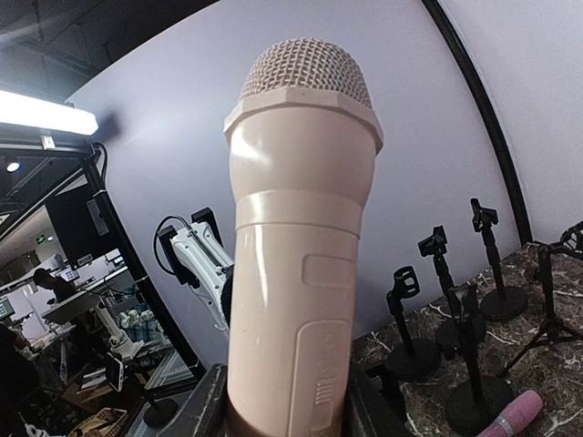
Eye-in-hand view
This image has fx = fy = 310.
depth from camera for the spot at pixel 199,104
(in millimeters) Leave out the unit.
702
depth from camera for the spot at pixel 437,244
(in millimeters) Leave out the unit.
491
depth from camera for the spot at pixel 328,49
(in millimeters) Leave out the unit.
87
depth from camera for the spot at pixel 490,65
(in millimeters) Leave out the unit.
584
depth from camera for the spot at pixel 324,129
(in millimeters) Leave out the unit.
77
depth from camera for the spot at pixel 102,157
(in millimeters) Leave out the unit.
723
